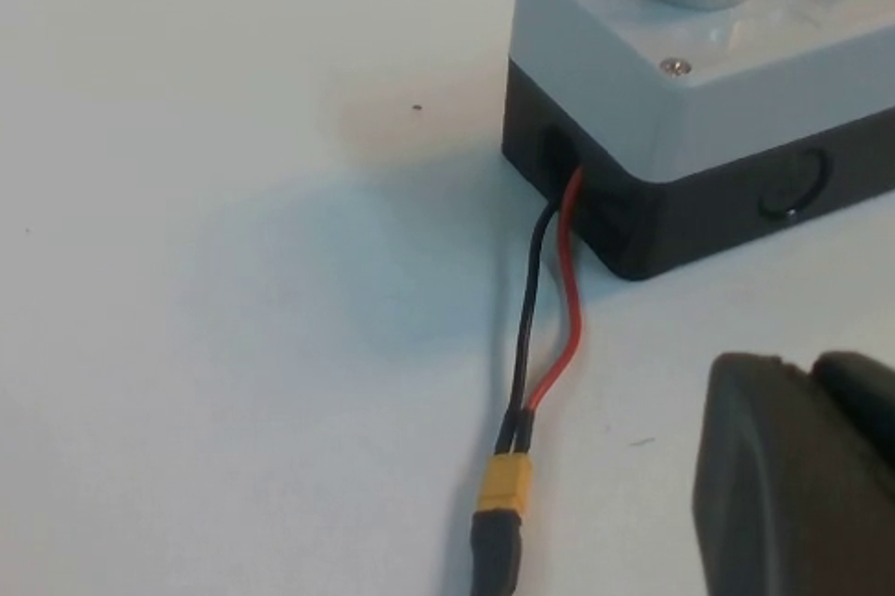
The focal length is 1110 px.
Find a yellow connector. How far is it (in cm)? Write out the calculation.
Position in the image: (505, 490)
Edge pixels: (482, 479), (530, 485)
Apparent span = √((530 - 482)² + (485 - 479)²) = 48 px
Physical span ≈ 1.1 cm
Depth = focal length × physical span / apparent span = 1110 × 1.1 / 48 = 25.4 cm
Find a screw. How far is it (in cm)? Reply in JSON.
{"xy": [673, 67], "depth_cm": 26.9}
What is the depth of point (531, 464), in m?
0.263
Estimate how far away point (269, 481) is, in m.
0.261
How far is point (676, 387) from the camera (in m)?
0.282
